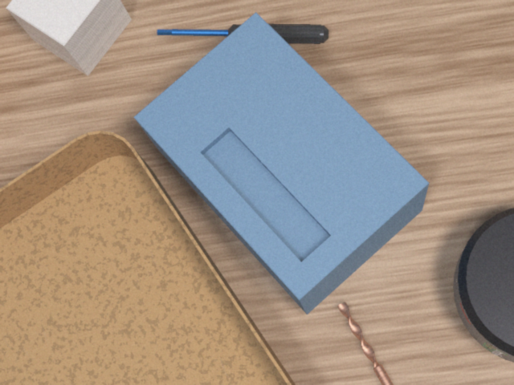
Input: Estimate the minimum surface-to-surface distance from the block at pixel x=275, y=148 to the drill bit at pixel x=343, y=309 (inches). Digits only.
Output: 0.3
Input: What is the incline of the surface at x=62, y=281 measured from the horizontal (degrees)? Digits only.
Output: 0
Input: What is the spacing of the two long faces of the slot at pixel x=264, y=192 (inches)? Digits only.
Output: 0.8
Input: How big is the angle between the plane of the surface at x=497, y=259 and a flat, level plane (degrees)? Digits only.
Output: 0
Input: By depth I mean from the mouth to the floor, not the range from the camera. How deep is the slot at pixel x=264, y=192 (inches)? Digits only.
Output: 0.2
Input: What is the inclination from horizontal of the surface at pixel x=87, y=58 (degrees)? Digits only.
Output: 90
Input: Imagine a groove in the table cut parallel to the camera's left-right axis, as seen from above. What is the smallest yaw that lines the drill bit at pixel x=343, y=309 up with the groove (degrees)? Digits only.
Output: 62
